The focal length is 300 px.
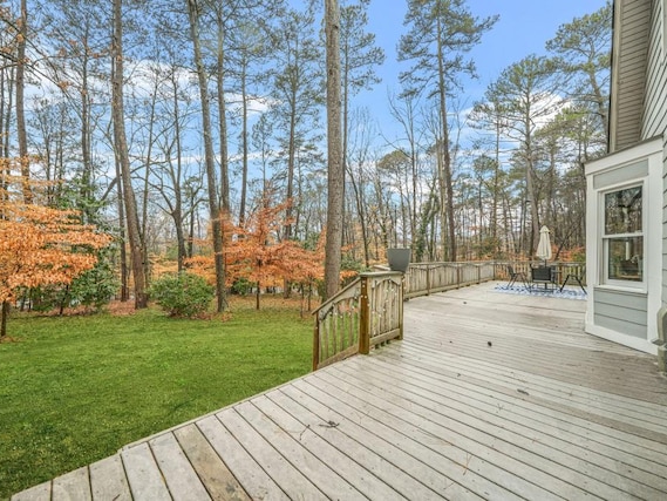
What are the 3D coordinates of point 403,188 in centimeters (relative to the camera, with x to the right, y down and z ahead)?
(424, -383, 1842)

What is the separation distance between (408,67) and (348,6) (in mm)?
3308

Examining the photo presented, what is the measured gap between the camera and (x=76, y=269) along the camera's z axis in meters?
6.56

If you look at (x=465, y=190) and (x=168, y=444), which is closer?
(x=168, y=444)

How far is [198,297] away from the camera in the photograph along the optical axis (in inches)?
329

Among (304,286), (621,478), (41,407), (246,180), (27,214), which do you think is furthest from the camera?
(246,180)

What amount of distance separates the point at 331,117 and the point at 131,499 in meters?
5.96

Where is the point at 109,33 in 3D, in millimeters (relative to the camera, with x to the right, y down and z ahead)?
(-6793, -6557, 8582)

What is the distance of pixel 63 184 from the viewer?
31.7 feet

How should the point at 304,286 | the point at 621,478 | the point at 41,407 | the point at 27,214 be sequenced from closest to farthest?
the point at 621,478, the point at 41,407, the point at 27,214, the point at 304,286

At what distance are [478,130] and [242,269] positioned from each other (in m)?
13.0

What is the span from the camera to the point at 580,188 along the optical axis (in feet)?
57.3

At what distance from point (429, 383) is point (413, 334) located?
171 cm

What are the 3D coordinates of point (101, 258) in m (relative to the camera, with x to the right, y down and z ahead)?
(-7.61, 0.26, 9.26)

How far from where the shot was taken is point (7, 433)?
2.71 m

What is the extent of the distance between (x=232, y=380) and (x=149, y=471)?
8.58 ft

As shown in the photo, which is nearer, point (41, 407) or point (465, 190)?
point (41, 407)

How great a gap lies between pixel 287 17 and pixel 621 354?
541 inches

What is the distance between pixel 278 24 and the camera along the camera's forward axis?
11341 mm

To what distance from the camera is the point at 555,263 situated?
11.2 meters

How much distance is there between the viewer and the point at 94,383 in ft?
12.8

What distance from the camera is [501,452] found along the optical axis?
1977 mm

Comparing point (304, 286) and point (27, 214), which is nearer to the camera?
point (27, 214)
